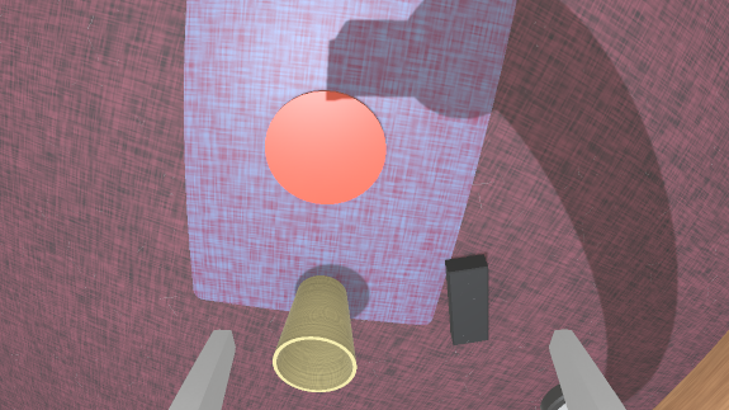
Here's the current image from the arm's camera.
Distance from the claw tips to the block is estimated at 0.259m.
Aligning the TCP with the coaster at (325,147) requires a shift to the left.
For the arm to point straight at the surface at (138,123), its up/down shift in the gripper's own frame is 0.013m up.
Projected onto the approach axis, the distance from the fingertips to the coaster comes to 0.213m.
